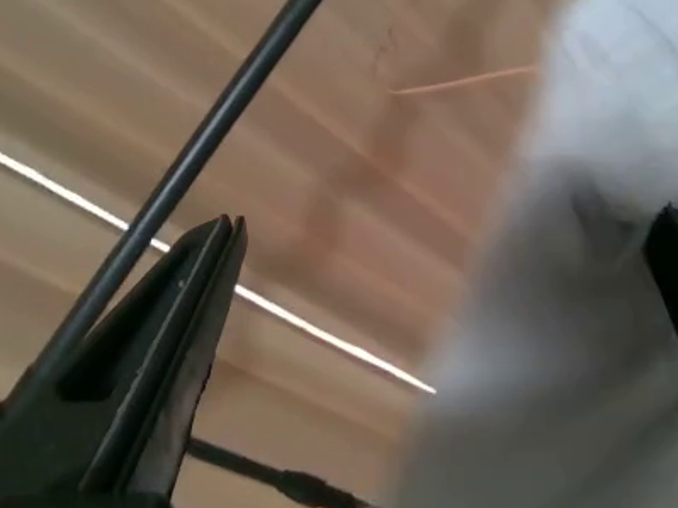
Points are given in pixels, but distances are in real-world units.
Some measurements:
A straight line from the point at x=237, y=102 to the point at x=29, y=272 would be 45 centimeters long.
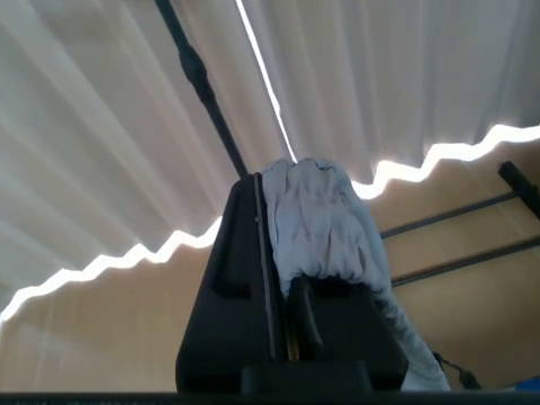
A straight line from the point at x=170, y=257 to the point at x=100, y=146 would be 57 centimeters long.
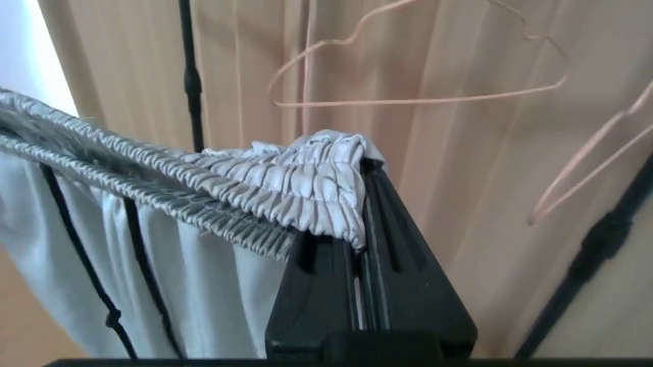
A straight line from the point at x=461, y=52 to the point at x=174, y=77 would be 81 centimeters long.
